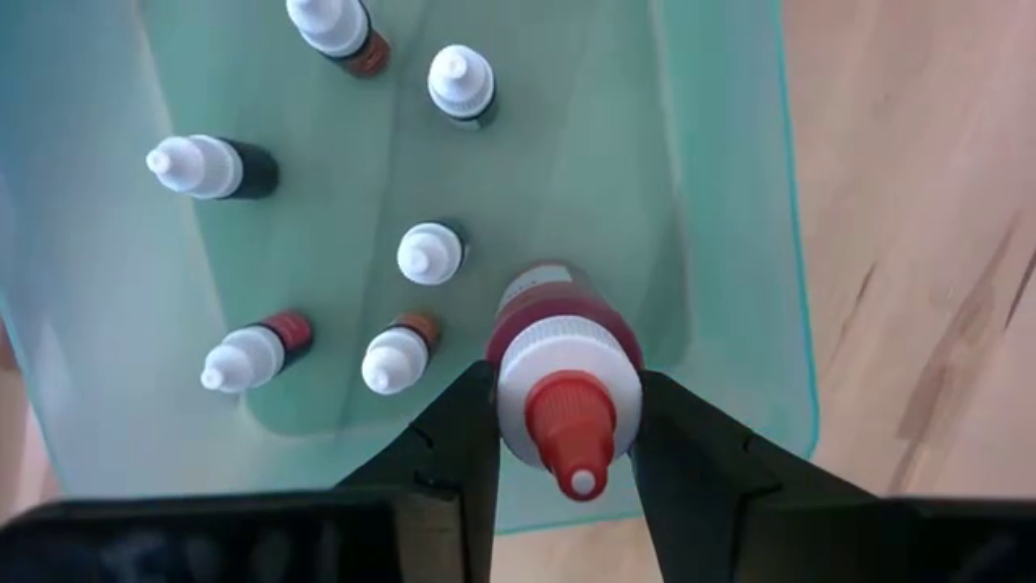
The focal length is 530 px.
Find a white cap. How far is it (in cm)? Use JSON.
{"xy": [462, 83], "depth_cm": 12.9}
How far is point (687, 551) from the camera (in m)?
0.079
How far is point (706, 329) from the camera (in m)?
0.182
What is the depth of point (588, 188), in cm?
17.3
